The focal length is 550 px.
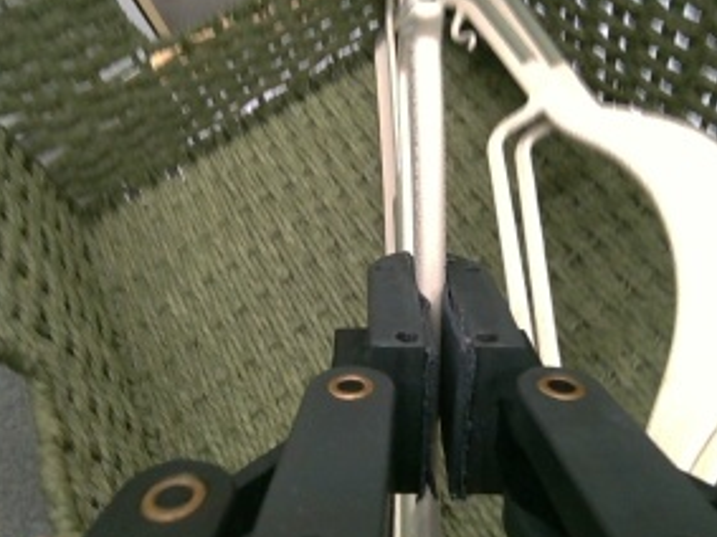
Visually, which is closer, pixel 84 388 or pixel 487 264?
pixel 84 388

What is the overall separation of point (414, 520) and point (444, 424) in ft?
0.058

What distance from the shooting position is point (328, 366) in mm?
233

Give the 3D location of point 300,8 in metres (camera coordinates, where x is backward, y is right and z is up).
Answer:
(-0.292, -0.031, 0.138)

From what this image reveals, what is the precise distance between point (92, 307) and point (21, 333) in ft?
0.247

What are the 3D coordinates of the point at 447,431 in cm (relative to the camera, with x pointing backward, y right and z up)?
(-8.6, 1.4, -2.6)

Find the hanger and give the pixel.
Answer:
(705,257)

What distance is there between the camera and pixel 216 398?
239 millimetres

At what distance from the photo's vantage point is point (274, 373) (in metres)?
0.238

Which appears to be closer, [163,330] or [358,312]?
[358,312]

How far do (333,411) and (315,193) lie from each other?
8.88 inches

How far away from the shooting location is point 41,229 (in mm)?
247

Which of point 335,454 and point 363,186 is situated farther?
point 363,186

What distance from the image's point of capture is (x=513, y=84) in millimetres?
290

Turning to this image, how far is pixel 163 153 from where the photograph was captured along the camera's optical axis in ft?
1.026

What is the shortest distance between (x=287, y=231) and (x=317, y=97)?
0.092 metres

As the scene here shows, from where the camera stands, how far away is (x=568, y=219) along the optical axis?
9.52 inches

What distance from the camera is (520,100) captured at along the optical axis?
11.14 inches
